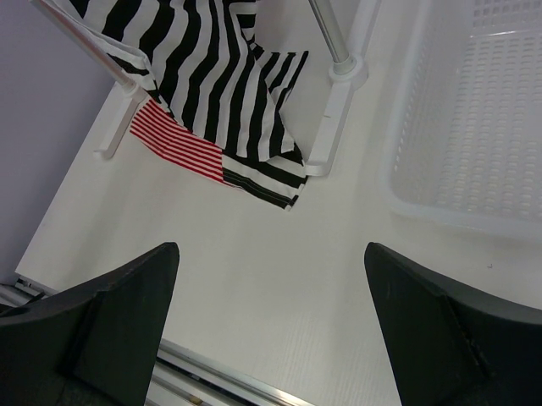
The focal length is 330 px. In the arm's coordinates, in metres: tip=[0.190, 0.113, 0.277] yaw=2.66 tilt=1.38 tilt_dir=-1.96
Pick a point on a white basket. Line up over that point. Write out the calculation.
White basket: pixel (461, 164)
Where the gripper would land: (381, 325)
Gap right in the image ~ 0.122 m
Gap up in the image ~ 0.174 m
Image right, in the arm's axes = (cos(yaw), sin(yaw)) = (cos(2.66), sin(2.66)) = (-0.886, 0.463)
Image up, in the arm's axes = (-sin(yaw), cos(yaw)) = (-0.463, -0.886)
Move = gap right * image right + gap up * image up = 0.122 * (-0.886, 0.463) + 0.174 * (-0.463, -0.886) = (-0.189, -0.098) m
Goal = tip + move = (0.190, 0.113) + (-0.189, -0.098) = (0.001, 0.015) m
Length of the move = sqrt((-0.189)**2 + (-0.098)**2) = 0.213 m
Already lined up (within 0.02 m)? 0.213 >= 0.02, so no
